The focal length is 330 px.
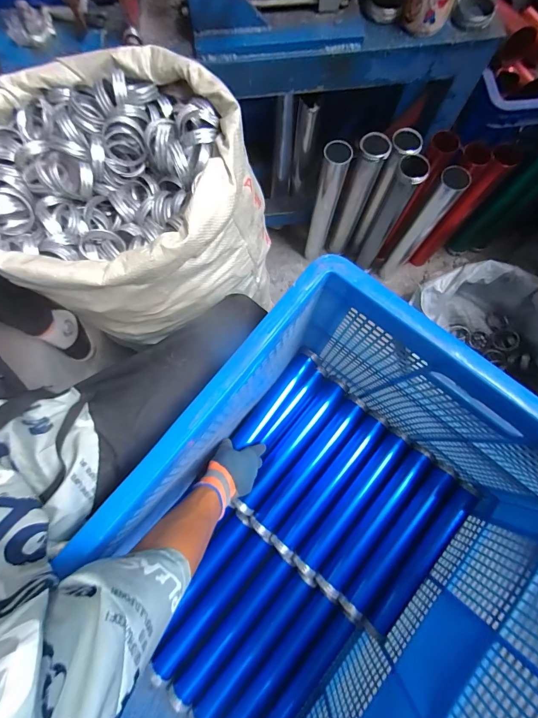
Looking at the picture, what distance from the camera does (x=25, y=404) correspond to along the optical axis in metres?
0.41

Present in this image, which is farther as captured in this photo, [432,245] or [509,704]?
[432,245]

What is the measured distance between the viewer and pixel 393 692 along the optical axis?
1.818 feet

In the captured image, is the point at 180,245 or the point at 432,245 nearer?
the point at 180,245

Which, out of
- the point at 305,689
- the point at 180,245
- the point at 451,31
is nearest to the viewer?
the point at 180,245

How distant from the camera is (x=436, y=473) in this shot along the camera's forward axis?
704mm

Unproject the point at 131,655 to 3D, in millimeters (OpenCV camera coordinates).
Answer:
(-108, 232, 260)

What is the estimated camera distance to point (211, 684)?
66.9 cm

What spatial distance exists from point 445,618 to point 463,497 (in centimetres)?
22.1

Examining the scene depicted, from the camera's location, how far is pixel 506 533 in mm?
587

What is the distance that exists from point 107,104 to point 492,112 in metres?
0.63

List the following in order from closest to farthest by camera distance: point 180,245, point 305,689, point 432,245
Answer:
point 180,245 < point 305,689 < point 432,245

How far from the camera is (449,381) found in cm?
43.3

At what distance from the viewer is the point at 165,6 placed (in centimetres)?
48.1

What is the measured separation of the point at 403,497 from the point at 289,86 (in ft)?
2.58

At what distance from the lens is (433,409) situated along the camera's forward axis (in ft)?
1.76

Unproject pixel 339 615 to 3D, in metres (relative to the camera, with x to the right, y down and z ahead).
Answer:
(0.145, 0.525, 0.687)

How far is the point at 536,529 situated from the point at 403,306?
0.45 meters

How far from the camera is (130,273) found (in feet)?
1.22

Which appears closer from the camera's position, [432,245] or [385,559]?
[385,559]

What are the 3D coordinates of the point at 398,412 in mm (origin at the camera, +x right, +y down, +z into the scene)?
(261, 108, 668)

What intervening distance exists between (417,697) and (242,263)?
71.7cm

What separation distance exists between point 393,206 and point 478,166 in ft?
0.55
